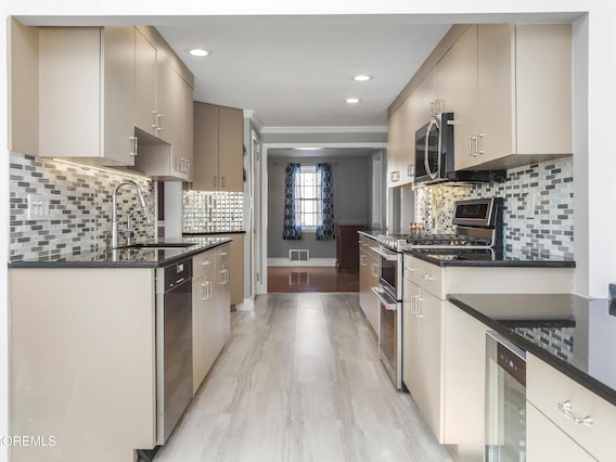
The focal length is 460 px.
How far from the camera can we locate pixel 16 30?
191cm

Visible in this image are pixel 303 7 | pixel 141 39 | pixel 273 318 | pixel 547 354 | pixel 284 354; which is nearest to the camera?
pixel 547 354

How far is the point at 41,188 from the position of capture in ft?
7.20

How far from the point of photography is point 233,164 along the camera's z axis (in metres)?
5.31

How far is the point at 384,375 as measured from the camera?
10.4 ft

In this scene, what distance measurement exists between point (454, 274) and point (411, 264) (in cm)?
62

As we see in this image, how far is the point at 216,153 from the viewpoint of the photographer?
5.23 m

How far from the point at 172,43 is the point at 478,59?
6.69 ft

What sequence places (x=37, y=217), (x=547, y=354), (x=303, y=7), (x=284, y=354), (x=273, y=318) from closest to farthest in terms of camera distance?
1. (x=547, y=354)
2. (x=303, y=7)
3. (x=37, y=217)
4. (x=284, y=354)
5. (x=273, y=318)

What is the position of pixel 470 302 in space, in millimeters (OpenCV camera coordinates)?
(558, 244, 1611)

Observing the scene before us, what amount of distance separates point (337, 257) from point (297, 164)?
2170mm

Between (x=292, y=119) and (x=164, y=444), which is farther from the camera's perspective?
(x=292, y=119)

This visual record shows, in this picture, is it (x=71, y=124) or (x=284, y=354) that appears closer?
(x=71, y=124)

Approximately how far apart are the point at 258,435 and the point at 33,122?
6.02 feet

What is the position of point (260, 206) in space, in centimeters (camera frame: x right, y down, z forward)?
(-65, -34, 637)

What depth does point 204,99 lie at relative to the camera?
4.91 metres

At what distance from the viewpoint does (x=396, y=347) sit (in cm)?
296

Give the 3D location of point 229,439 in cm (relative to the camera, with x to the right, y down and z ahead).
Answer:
(-39, 103, 228)

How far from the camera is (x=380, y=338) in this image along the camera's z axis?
360 centimetres

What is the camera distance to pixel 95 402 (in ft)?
6.48

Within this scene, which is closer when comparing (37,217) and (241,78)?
(37,217)

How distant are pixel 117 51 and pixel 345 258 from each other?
24.7 ft

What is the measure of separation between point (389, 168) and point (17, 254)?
12.4 ft
